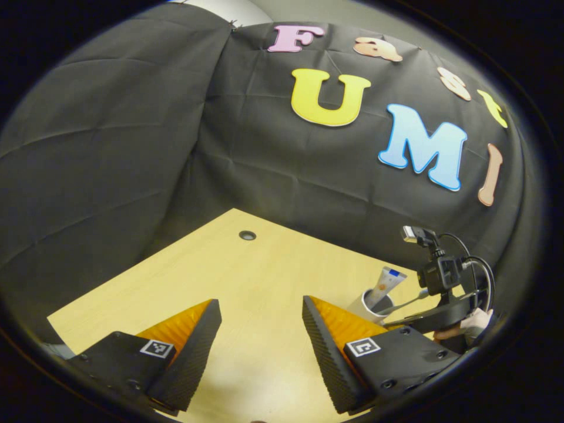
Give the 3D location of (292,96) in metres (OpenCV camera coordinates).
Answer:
(0.067, -0.613, 0.727)

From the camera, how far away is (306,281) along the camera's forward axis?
1.623 feet

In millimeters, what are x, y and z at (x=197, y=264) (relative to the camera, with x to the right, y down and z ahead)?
(-222, 160, 442)

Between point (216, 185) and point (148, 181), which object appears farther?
point (216, 185)

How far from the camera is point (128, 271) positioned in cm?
32.8

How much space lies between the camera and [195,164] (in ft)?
3.109

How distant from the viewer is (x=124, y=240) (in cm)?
59.6

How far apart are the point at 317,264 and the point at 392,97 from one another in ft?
2.891

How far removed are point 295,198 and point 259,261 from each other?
0.390 meters

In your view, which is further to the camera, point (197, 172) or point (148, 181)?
point (197, 172)

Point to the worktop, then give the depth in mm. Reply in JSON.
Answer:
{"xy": [250, 276], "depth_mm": 461}

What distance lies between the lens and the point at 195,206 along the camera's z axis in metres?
0.992

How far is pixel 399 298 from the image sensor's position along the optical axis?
1.562 feet

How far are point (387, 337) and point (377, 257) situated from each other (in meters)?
0.800

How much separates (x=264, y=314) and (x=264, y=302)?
0.039m

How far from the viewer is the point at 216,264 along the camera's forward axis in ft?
1.532

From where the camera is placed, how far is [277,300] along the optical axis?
0.404 metres
